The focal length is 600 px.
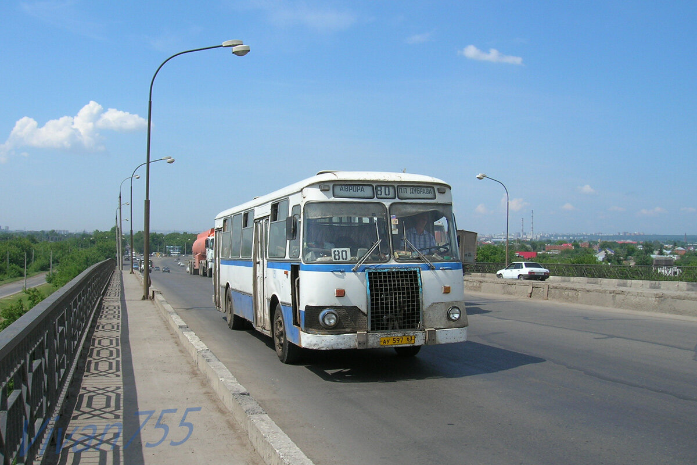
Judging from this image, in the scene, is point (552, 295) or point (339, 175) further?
point (552, 295)

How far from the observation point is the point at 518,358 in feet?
33.1

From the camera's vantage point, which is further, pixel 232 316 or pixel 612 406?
pixel 232 316

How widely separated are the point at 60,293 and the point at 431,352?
6109 mm

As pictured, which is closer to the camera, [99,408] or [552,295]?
[99,408]

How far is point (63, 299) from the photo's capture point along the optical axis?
769cm

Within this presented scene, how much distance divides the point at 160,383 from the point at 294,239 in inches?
108

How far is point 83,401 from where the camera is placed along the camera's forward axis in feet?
24.4

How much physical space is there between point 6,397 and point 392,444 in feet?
10.8

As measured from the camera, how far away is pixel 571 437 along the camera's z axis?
572 cm

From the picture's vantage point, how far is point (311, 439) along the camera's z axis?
5.91m

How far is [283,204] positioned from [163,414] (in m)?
4.11

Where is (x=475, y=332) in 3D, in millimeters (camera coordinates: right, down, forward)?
(2846, 2224, 13453)

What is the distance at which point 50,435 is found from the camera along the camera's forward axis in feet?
17.8

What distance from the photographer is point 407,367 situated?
9398 mm

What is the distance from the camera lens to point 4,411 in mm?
3803

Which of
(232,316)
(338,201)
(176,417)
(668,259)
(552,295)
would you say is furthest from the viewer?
(668,259)

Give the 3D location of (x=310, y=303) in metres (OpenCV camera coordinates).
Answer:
(-0.52, 0.97, 8.24)

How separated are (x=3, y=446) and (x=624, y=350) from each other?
997cm

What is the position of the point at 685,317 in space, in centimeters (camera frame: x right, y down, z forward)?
(910, 230, 1627)

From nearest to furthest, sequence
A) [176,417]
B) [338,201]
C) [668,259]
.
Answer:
[176,417]
[338,201]
[668,259]

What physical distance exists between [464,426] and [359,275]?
2.76m

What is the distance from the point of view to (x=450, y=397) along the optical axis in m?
7.41
